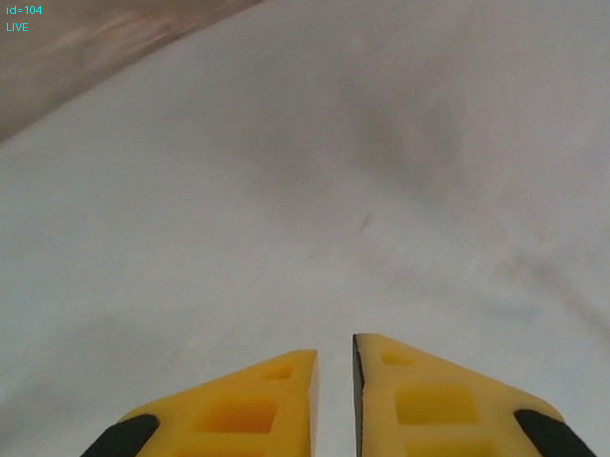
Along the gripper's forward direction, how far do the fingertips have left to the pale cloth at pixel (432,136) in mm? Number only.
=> 60
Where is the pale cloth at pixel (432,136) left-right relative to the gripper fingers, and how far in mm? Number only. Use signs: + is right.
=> 27
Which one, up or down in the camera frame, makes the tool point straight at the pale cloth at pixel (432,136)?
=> up
